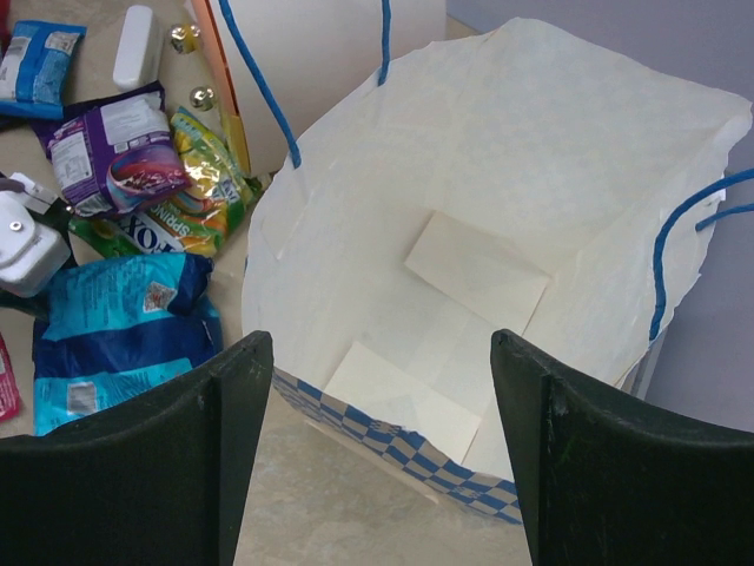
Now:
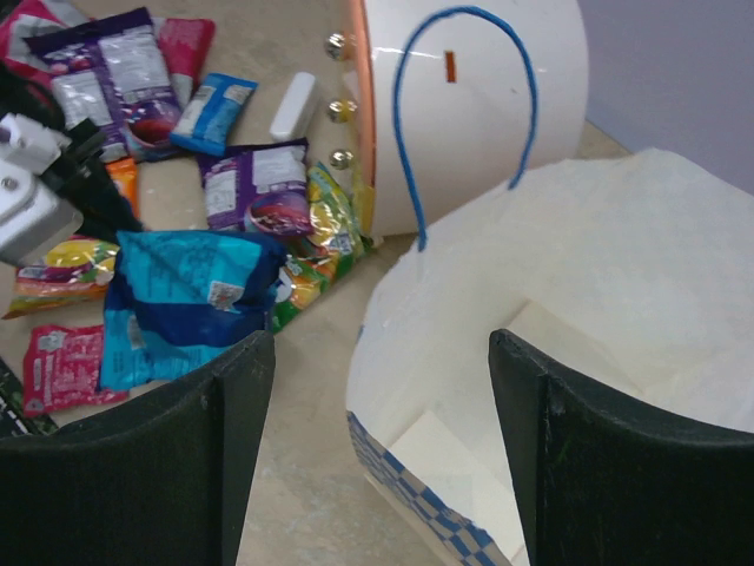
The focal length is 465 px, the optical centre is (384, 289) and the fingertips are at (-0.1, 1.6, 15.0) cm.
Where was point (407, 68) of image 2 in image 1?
out of view
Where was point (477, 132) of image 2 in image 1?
[337, 34]
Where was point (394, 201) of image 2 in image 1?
[268, 130]
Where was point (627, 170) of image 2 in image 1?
[495, 47]
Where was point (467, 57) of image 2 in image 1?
out of view
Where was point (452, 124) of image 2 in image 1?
[307, 29]
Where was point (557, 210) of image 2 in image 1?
[437, 105]
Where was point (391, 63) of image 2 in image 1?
out of view
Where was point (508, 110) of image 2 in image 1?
[367, 2]
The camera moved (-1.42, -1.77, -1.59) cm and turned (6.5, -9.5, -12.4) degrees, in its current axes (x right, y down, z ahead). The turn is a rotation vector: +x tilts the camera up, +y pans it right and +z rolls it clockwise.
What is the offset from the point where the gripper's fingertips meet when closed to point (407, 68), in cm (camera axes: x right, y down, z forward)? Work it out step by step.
Match in image 1: out of view, so can't triangulate
Depth ≈ 32.0 cm
Right of the camera = (x − centre x) × depth / focal length = (407 − 384) × 32.0 / 465 = 1.6 cm
Down from the camera = (y − centre y) × depth / focal length = (68 − 289) × 32.0 / 465 = -15.2 cm
Offset = (right, down, depth) − fingertips = (1.6, -15.2, 32.0) − (-0.1, 1.6, 15.0) = (1.7, -16.8, 17.0) cm
Between the fingers? no
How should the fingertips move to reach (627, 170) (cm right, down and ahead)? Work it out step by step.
Match in image 1: (495, 47)
Lens distortion: small
Without the rotation = (495, 47) rotated by (-6.5, 9.5, 12.4) degrees = (618, 135)
Parallax in y = 135 − 170 = -35 px
Pixels from centre = 135 − 289 = -154 px
Depth = (focal length × move down − pixels from centre × move ahead) / parallax = (465 × (-1.77) − (-154) × (-1.59)) / (-35) = (-823.05 − 244.86) / (-35) = -1067.91 / (-35) = 30.5 cm
Right of the camera ≈ 16.1 cm
Down from the camera ≈ -7.9 cm
Offset = (right, down, depth) − fingertips = (16.1, -7.9, 30.5) − (-0.1, 1.6, 15.0) = (16.2, -9.5, 15.5) cm
Between the fingers? no
